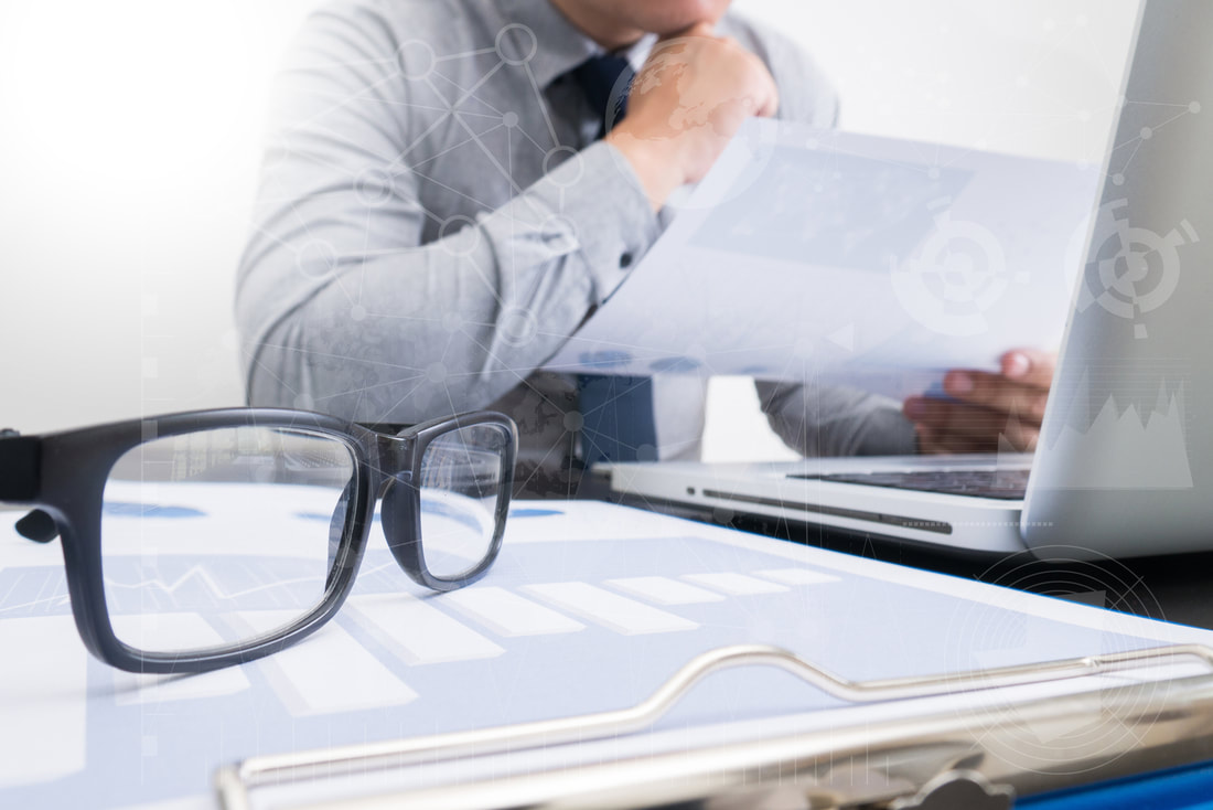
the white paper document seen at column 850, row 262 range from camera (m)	0.422
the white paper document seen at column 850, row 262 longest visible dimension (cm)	26.0
